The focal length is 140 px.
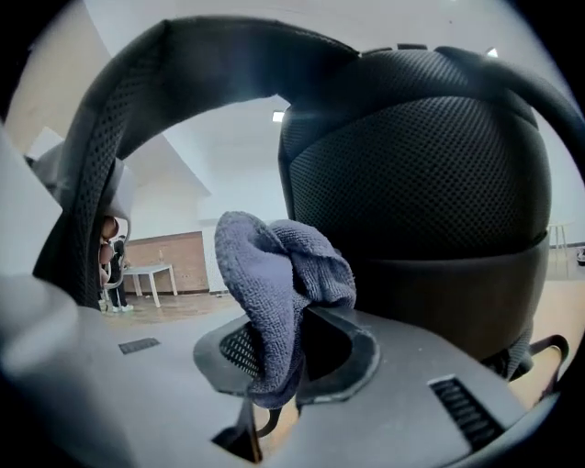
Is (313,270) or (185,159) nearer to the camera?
(313,270)

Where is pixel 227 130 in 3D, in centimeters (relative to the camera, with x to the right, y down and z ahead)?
(-135.1, -215.8, 233.0)

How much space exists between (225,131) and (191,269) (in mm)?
3141

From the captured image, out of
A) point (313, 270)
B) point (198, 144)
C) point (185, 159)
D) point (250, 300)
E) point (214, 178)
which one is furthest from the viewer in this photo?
point (214, 178)

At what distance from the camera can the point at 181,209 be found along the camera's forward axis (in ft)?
8.679

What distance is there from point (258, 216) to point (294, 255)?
3.097m

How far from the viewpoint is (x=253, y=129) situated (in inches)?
96.81

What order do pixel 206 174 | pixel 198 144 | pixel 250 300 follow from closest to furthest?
pixel 250 300
pixel 198 144
pixel 206 174

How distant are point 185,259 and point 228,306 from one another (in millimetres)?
1641

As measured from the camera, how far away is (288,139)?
4.70 inches

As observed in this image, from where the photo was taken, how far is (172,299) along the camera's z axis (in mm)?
2275

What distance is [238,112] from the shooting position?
1.955 m

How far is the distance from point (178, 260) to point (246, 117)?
3.407 m

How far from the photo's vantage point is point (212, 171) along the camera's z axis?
9.022 ft

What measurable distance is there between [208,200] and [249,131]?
5.688 feet

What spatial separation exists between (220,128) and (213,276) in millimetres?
3171

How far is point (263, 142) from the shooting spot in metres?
2.858

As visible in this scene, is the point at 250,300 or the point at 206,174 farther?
the point at 206,174

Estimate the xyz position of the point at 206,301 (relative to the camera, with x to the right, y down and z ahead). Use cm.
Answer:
(-166.3, 131.6, 228.0)

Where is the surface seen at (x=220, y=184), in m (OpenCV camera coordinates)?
(-1.627, -1.118, 2.847)

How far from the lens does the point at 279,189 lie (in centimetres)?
322.0

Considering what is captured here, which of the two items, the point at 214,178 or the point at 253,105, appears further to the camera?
the point at 214,178

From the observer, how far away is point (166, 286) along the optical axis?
2.515 m
